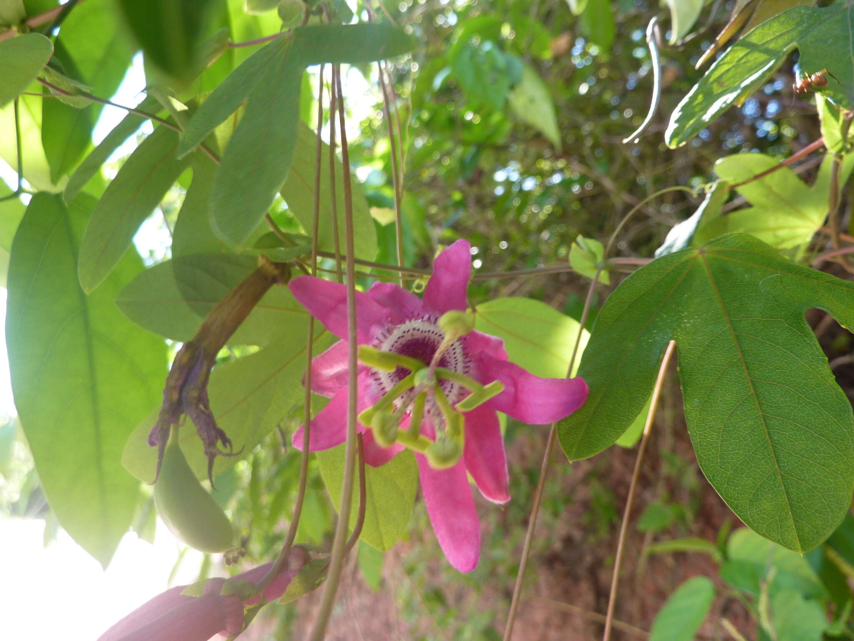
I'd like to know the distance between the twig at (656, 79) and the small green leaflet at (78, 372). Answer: Approx. 21.6 cm.
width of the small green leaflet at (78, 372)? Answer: Approx. 5.2 cm.
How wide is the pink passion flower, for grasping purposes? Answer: Approx. 8.0 cm.
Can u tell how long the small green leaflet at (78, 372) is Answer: Approx. 12.5 cm.
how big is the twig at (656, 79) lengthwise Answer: Approx. 4.3 cm.
